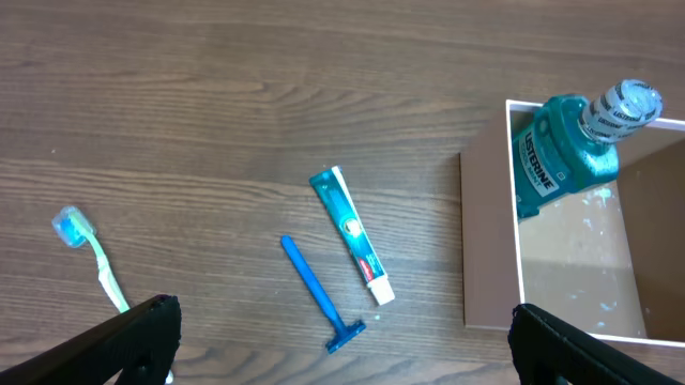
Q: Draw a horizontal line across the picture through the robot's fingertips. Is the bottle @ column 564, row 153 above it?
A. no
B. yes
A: B
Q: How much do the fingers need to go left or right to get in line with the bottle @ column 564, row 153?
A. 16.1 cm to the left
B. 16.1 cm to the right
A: B
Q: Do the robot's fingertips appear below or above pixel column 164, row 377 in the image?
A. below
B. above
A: B
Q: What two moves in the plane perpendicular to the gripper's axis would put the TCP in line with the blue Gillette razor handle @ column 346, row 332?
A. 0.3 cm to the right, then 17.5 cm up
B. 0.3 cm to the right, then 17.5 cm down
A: B
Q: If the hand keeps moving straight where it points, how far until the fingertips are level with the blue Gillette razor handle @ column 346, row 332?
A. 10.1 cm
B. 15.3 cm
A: B
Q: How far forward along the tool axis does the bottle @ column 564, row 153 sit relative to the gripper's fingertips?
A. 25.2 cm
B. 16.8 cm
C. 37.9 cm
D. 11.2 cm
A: B
